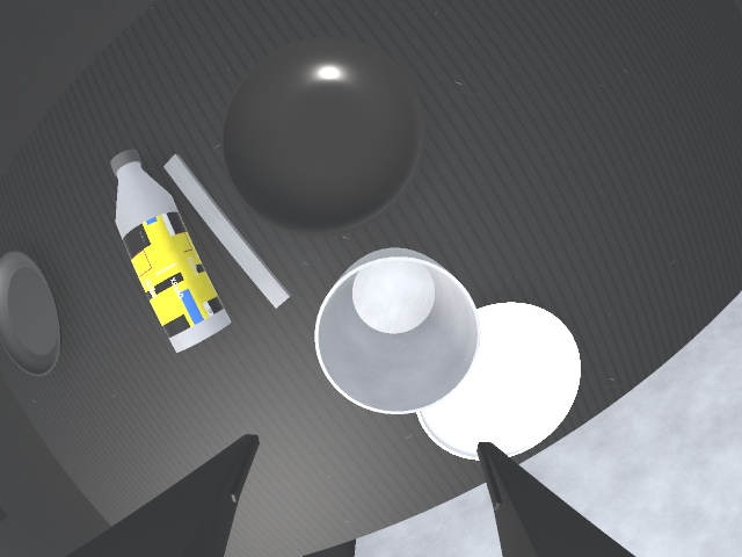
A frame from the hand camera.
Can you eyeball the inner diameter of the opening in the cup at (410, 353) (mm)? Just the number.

93

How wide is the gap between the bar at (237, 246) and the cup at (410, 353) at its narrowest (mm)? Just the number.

56

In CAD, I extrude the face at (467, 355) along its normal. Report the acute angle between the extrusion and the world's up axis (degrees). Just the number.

89

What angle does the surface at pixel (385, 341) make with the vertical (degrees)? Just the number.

9

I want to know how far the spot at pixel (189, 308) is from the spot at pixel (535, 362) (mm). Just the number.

330

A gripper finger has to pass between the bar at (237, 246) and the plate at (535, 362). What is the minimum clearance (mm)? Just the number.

135

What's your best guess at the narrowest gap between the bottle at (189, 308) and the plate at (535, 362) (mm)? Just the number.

179

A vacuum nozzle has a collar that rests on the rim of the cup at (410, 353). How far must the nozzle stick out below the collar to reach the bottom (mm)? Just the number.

130

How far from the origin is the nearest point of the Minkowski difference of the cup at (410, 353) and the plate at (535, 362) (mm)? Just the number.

13

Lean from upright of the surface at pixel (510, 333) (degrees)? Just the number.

90

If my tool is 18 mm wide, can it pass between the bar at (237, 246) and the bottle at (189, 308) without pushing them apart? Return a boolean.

False

